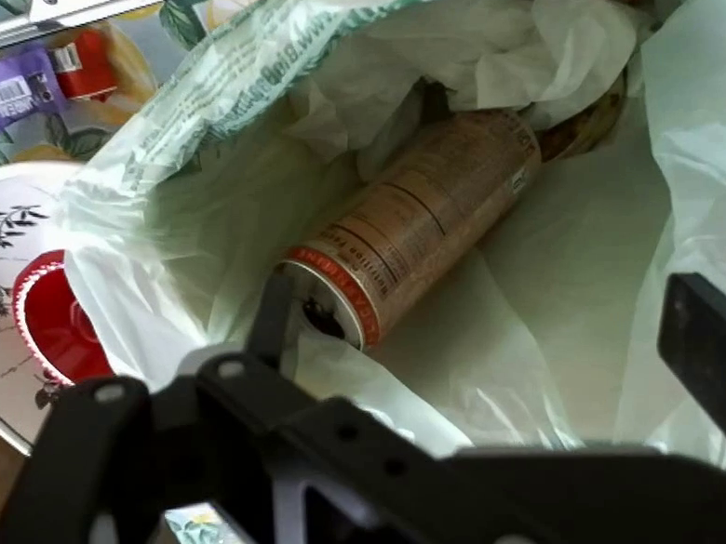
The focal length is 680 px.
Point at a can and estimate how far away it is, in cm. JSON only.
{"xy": [365, 268], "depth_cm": 27.8}
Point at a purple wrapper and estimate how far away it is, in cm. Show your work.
Position in the image: (9, 85)
Endpoints: (0, 59), (19, 118)
Size in the image = √((19 − 0)² + (118 − 59)²) = 62 px
True size ≈ 4.0 cm
Depth = focal length × true size ÷ size in the image = 680 × 4.0 ÷ 62 = 43.9 cm
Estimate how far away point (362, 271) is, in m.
0.277
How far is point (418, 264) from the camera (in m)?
0.294
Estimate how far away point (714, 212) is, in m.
0.238
